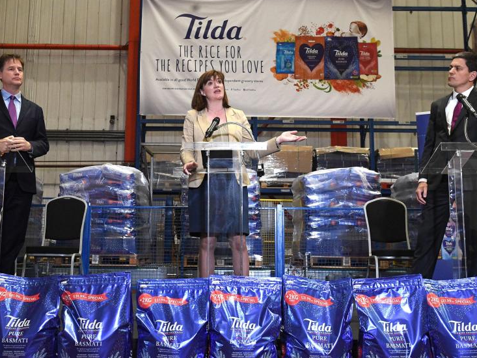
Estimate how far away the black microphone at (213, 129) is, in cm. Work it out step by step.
Edges: (219, 117), (206, 139)
True size parallel to the image plane ≈ 13.3 cm
Size in the image = √((219 − 206)² + (139 − 117)²) = 26 px
Focal length ≈ 570 px
Distance from the camera = focal length × true size / size in the image = 570 × 13.3 / 26 = 291.6 cm
